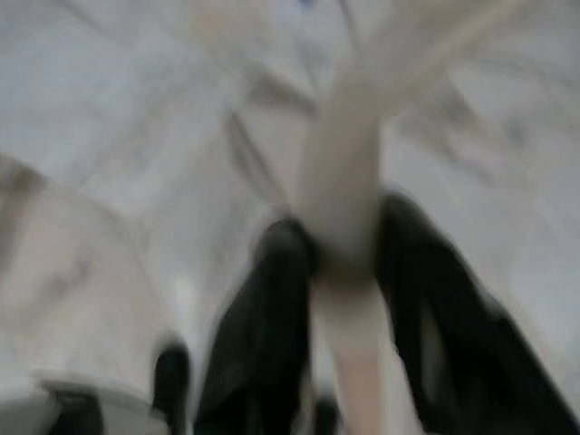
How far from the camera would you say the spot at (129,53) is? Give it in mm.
Approximately 903mm.

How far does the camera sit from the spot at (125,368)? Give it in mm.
Approximately 723mm.

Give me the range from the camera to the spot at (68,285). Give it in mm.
Approximately 787mm.

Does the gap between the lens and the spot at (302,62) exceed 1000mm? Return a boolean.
False

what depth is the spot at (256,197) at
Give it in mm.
Approximately 787mm.

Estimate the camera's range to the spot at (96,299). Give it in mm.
Approximately 766mm.

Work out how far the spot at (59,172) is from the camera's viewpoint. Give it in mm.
Approximately 867mm.

